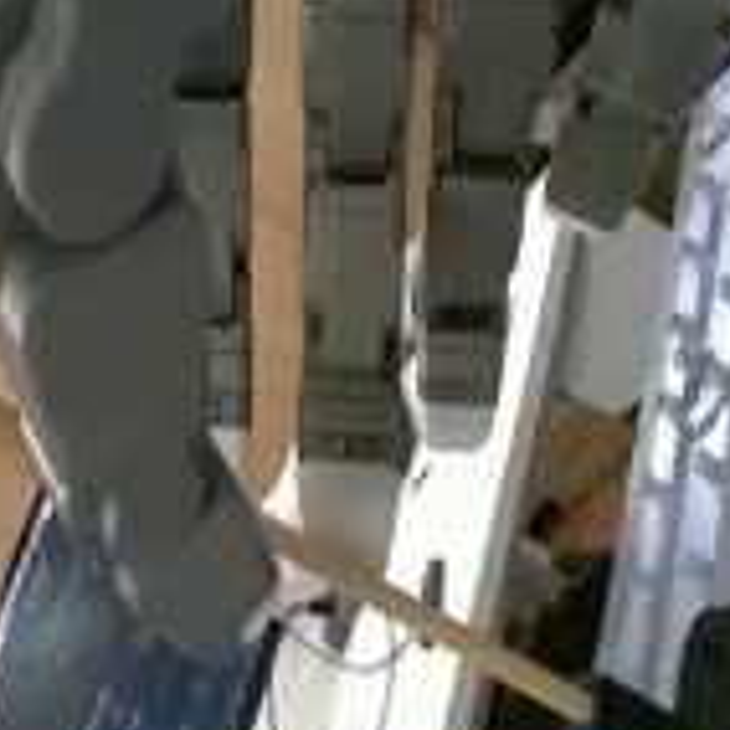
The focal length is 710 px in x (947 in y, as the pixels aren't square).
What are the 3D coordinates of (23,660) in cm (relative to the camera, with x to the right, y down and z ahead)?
(-40.4, 26.4, 79.5)

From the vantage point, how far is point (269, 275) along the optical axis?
2.609 meters

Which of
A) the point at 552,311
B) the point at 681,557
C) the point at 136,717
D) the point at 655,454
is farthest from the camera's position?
the point at 136,717

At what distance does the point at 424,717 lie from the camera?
21.24 inches

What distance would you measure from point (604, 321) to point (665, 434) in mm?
431

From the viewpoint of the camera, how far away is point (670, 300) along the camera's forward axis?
280 millimetres

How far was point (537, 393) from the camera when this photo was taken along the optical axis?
1.946ft

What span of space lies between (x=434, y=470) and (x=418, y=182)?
8.536 ft

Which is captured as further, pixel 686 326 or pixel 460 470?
pixel 460 470

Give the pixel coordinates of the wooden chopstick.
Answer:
[434, 624]

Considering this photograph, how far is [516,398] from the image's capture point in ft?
1.949

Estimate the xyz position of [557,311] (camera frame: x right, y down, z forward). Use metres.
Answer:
(0.165, -0.034, 0.622)

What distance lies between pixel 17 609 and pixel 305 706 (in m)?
0.384

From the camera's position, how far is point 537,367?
0.600m

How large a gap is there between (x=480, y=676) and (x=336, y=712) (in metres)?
0.317

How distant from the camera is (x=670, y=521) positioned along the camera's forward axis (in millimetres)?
236

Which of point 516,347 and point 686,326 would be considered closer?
point 686,326

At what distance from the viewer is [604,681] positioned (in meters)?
0.147
